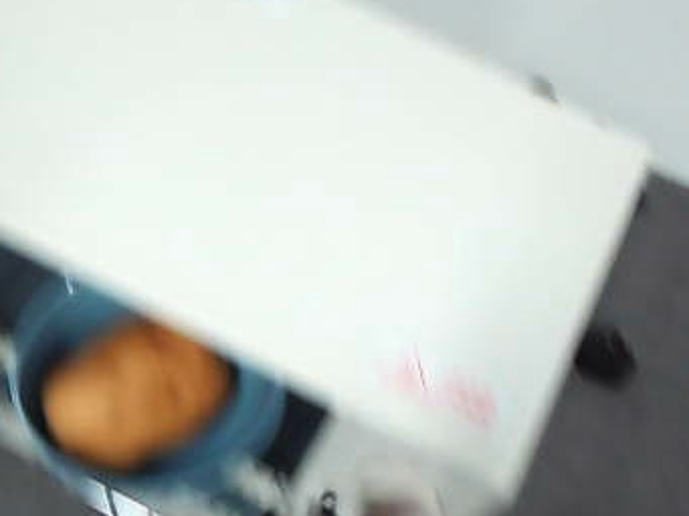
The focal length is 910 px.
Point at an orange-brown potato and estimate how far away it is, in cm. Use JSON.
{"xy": [140, 389], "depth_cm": 39.6}
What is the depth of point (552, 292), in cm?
37.7
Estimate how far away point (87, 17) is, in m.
0.40
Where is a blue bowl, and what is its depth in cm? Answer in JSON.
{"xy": [63, 316], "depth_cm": 40.3}
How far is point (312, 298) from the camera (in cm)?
35.6
